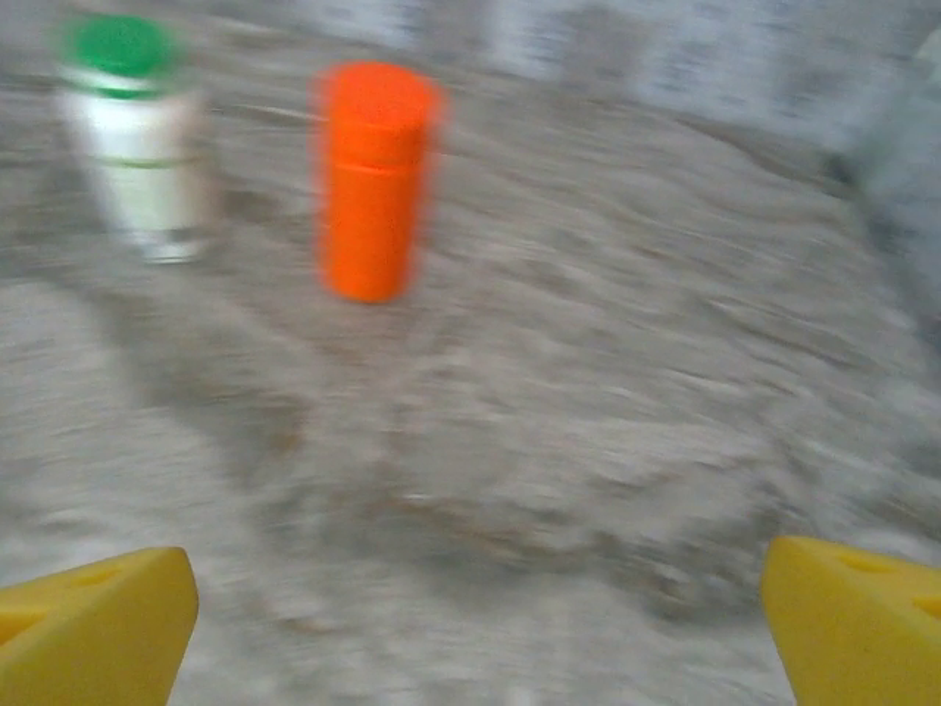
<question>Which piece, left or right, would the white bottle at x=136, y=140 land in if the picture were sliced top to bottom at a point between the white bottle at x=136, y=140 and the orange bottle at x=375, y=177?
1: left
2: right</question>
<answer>1: left</answer>
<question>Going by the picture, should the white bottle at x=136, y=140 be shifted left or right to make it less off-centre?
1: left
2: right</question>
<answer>2: right</answer>
